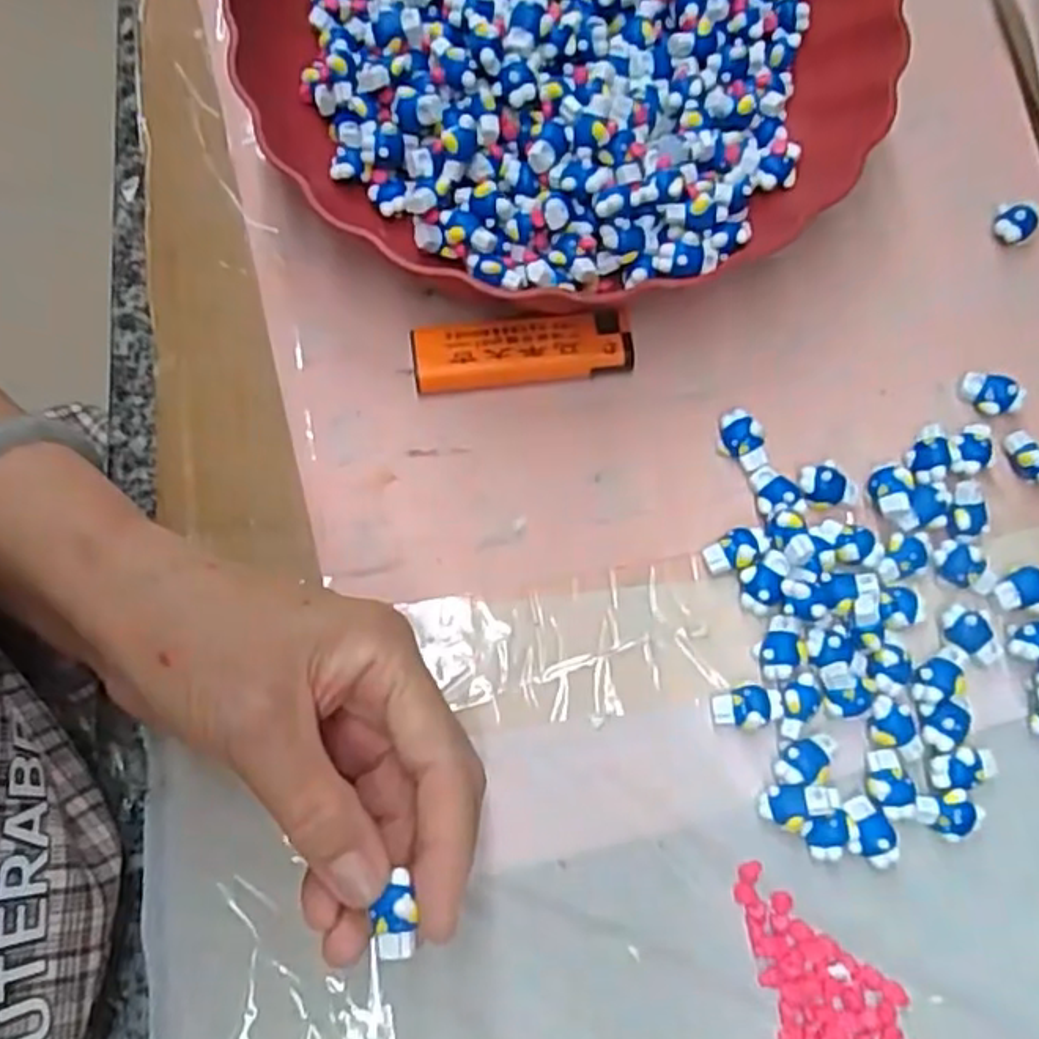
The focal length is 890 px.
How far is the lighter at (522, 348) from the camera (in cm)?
33.0
